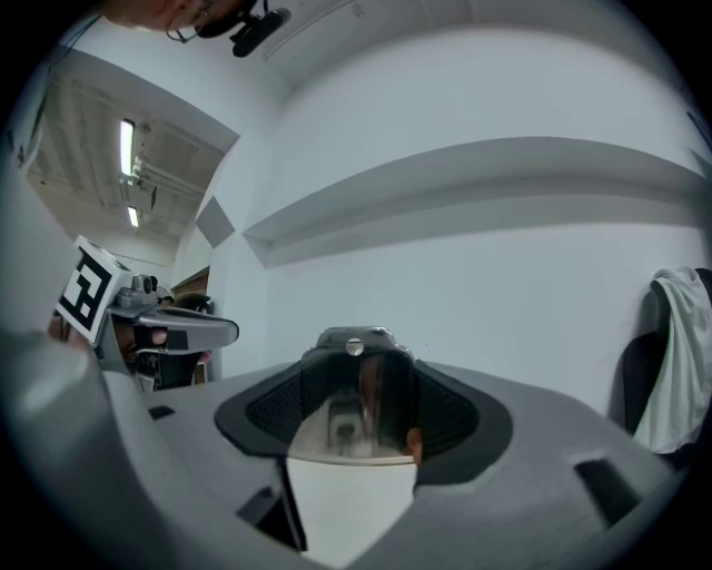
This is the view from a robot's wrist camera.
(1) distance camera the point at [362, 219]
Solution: 22.5 inches
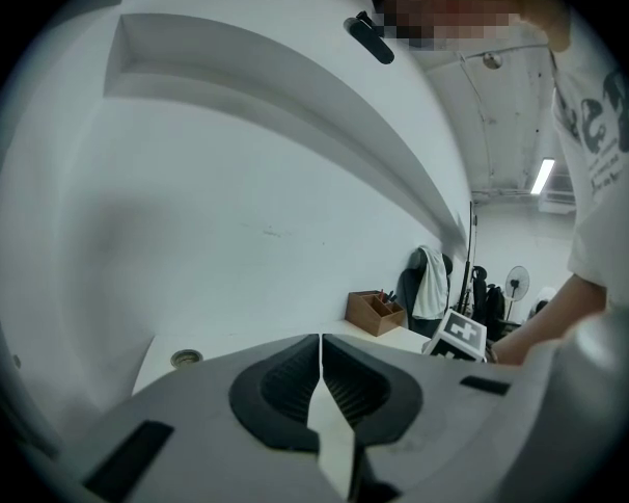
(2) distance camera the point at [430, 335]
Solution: 29.4 inches
